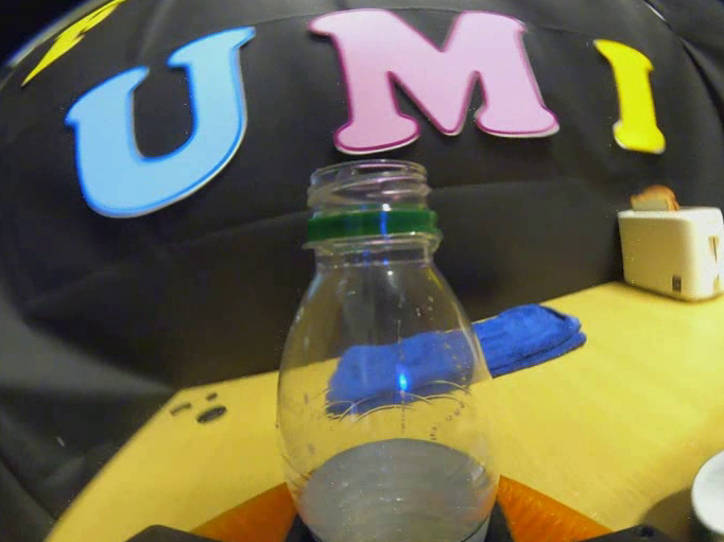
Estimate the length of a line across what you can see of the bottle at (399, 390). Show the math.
Real size ≈ 5.6 cm
Opposite edges: (278, 399), (489, 384)
Apparent size = √((489 - 278)² + (399 - 384)²) = 212 px
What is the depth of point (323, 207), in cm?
8.1
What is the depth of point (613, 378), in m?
0.301
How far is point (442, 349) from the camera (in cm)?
8.1
